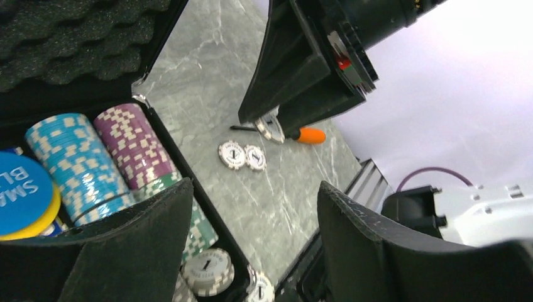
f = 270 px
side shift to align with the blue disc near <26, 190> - Left by 13.7 cm
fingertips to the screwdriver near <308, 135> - 30.8 cm
